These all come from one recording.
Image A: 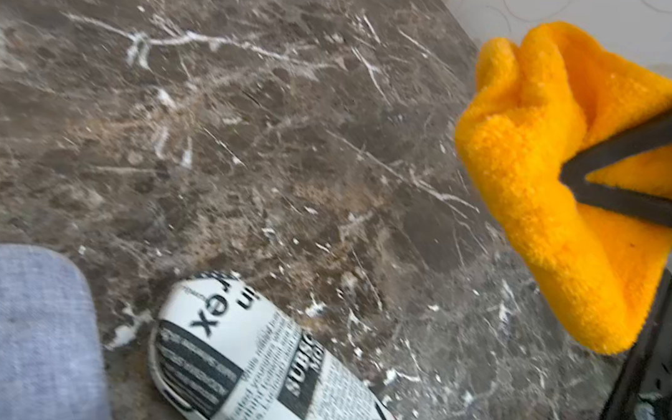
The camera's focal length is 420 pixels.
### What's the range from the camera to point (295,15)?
0.406 m

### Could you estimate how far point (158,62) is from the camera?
0.274 m

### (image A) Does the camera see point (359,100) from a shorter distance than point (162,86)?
nope

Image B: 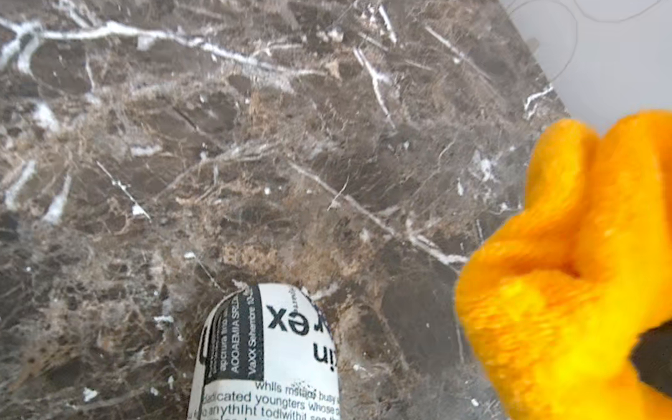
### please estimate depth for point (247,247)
0.214 m

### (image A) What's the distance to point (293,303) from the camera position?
0.244 m

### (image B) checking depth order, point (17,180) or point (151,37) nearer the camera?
point (17,180)

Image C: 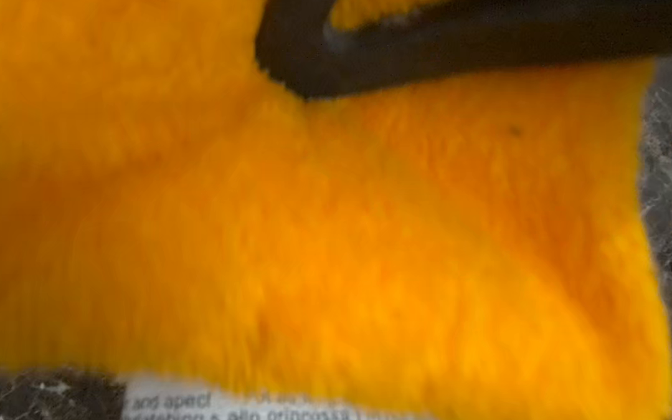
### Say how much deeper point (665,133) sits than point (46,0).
0.249 m

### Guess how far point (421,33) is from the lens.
0.070 m

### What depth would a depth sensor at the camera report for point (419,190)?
0.071 m

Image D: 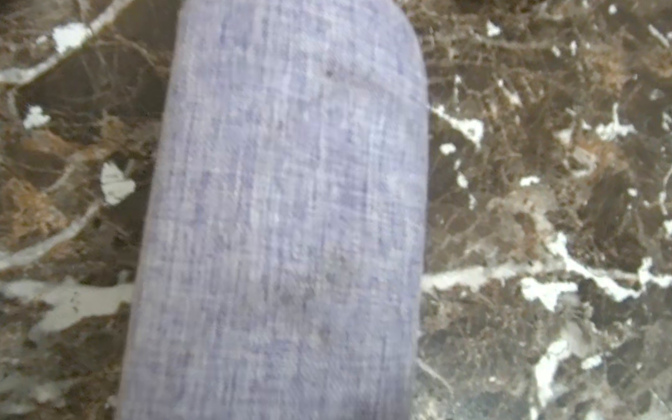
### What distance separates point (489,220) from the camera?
0.138 m

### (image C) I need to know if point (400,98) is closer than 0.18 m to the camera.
yep

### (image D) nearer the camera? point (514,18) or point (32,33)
point (32,33)

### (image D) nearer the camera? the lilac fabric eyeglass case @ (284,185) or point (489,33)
the lilac fabric eyeglass case @ (284,185)

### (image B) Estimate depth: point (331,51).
0.325 m

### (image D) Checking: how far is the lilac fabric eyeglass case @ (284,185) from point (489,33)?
0.103 m

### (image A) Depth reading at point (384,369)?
0.261 m

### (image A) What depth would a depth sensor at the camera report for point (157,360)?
0.165 m

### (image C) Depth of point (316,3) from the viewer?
0.069 m

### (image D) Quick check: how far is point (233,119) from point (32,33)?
0.069 m

